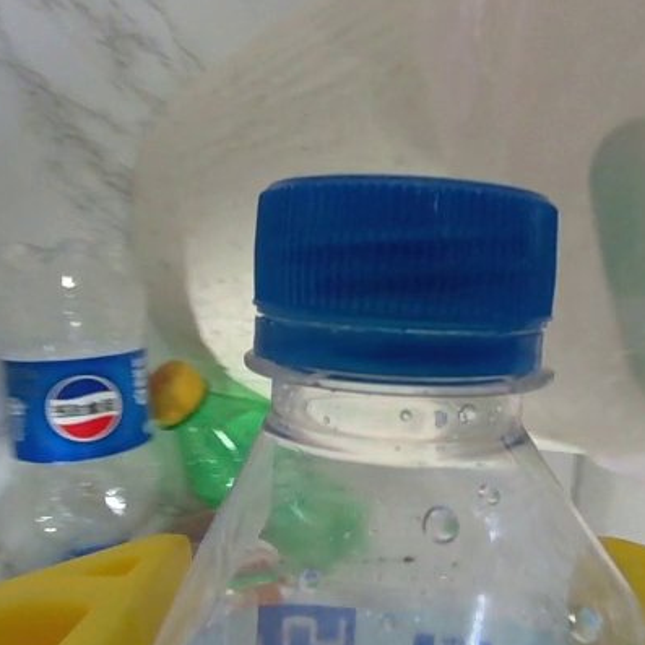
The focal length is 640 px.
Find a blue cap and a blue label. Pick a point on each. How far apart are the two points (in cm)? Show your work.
Blue cap: at (393, 277), depth ~ 7.8 cm
Blue label: at (77, 410), depth ~ 25.0 cm
Offset in the image plane ~ 12.4 cm
Depth offset = 25.0 - 7.8 = 17.2 cm
Distance = sqrt(offset in the image plane**2 + depth offset**2) = sqrt(12.4**2 + 17.2**2) = 21.2 cm
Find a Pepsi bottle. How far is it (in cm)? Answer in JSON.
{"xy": [69, 307], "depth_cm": 24.9}
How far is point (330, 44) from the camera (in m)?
0.23
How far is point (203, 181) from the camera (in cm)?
28.2
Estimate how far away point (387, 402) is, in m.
0.08
